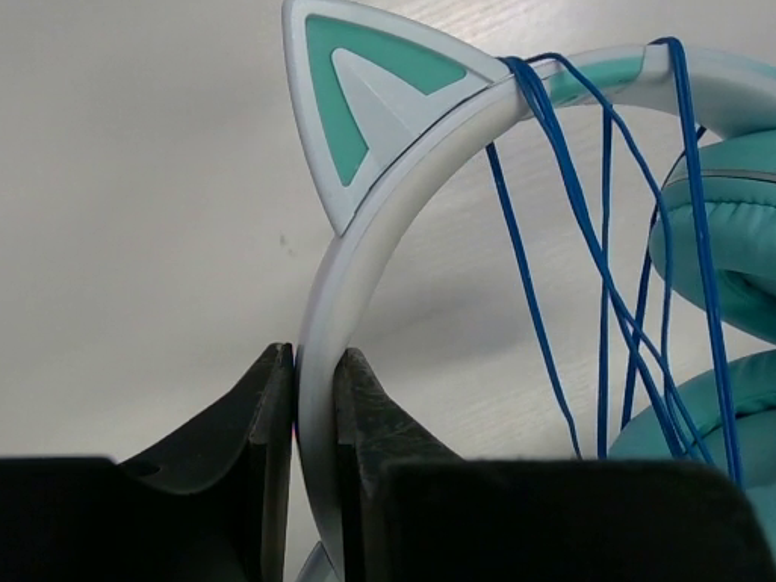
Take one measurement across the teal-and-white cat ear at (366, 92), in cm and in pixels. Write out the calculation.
True span ≈ 3.8 cm
Opposite edges: (285, 8), (413, 141)
Span in pixels = √((413 − 285)² + (141 − 8)²) = 185 px
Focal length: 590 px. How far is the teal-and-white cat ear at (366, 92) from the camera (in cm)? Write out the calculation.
Depth = focal length × true span / span in pixels = 590 × 3.8 / 185 = 12.1 cm
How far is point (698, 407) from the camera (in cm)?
16.6
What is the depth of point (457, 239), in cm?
31.6
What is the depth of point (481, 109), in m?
0.121
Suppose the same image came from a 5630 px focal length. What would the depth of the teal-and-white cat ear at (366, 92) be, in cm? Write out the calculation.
Depth = focal length × true span / span in pixels = 5630 × 3.8 / 185 = 115.6 cm
